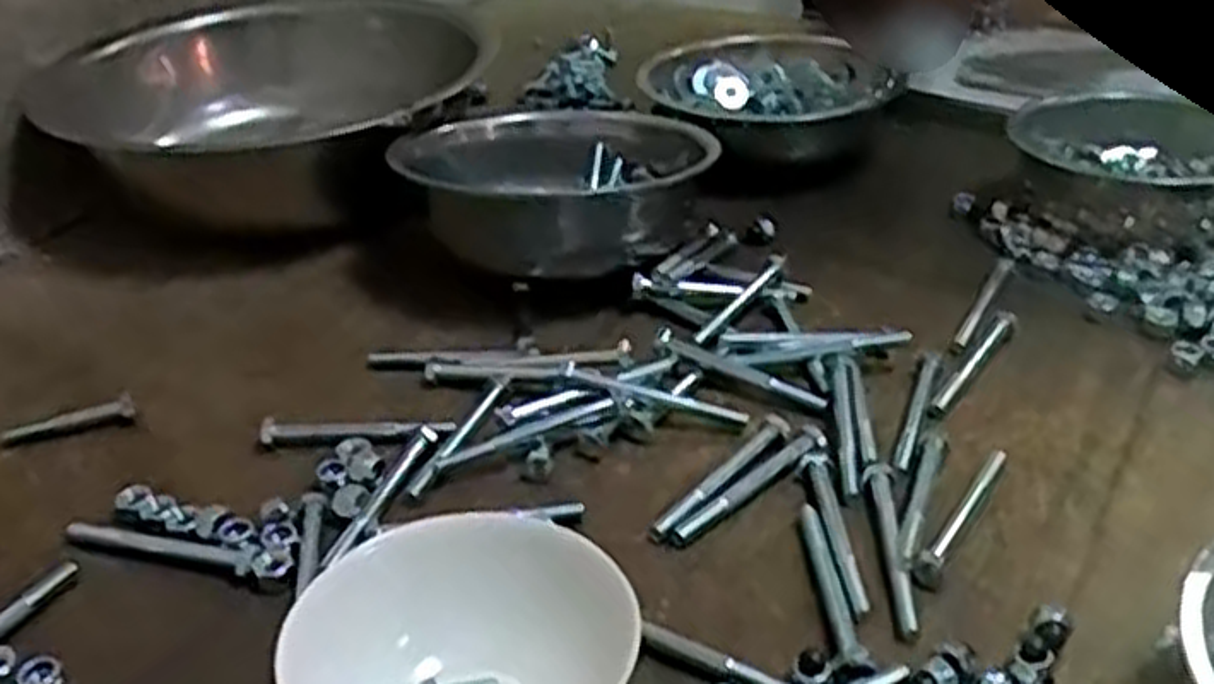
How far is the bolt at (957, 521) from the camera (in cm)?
56.0
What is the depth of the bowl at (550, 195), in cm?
81.8
